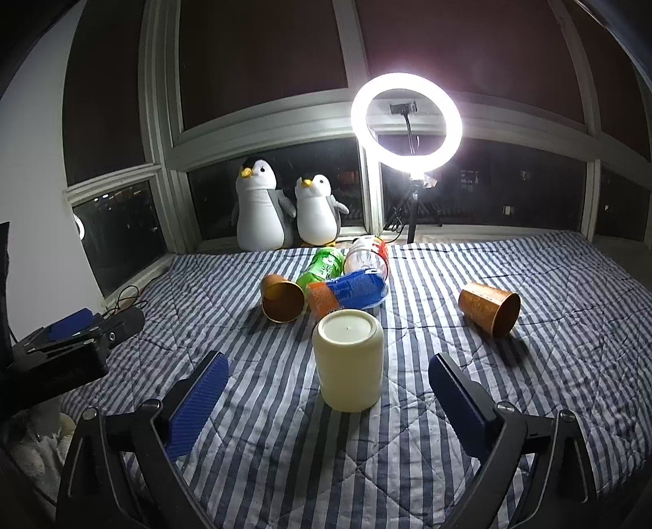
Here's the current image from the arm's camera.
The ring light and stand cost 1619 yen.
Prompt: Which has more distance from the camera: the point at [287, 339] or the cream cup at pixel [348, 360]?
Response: the point at [287, 339]

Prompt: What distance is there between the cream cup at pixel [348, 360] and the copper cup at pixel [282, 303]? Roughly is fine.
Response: 0.23 metres

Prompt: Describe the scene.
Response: Several cups and containers sit on a striped quilted cover in front of large windows, with it dark outside. Two plush penguins and a lit ring light stand behind them. Black gripper parts with blue pads show in the foreground.

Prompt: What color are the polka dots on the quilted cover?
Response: Stripes

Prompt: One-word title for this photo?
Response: Penguins

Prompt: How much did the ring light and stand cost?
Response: 1619 yen

